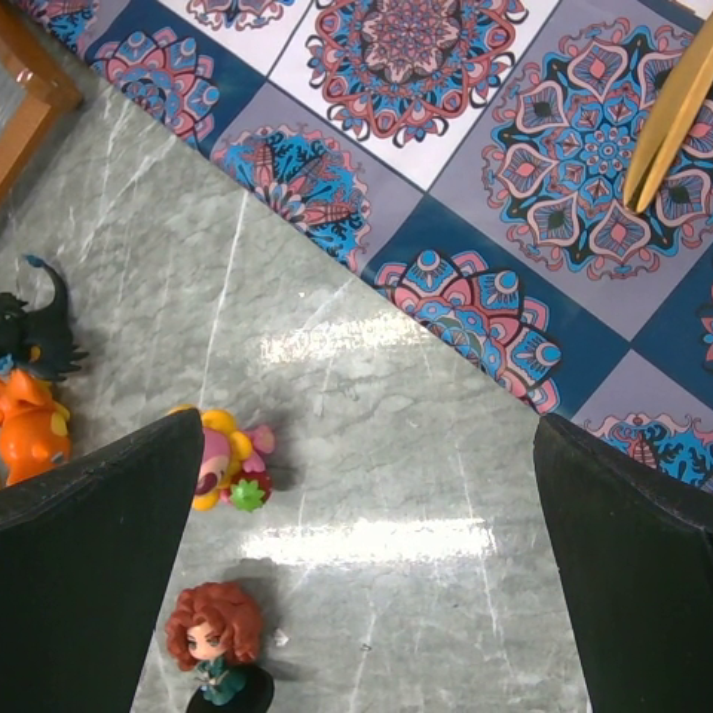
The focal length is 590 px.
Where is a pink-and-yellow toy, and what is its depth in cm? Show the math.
Location: (232, 476)
Endpoints: (231, 504), (237, 424)
Size in pixels = √((237 − 231)² + (504 − 424)²) = 80 px
Actual size ≈ 4.0 cm
Depth = focal length × actual size ÷ size in pixels = 590 × 4.0 ÷ 80 = 29.5 cm
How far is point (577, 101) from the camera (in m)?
0.254
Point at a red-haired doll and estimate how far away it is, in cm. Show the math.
Location: (216, 624)
Endpoints: (175, 657), (259, 643)
Size in pixels = √((259 − 175)² + (657 − 643)²) = 85 px
Actual size ≈ 4.2 cm
Depth = focal length × actual size ÷ size in pixels = 590 × 4.2 ÷ 85 = 29.2 cm
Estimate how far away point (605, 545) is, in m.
0.099
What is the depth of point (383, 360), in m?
0.288
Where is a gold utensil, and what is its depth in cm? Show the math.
Location: (685, 89)
Endpoints: (661, 89), (698, 108)
Size in pixels = √((698 − 661)² + (108 − 89)²) = 42 px
Actual size ≈ 1.7 cm
Depth = focal length × actual size ÷ size in pixels = 590 × 1.7 ÷ 42 = 23.9 cm
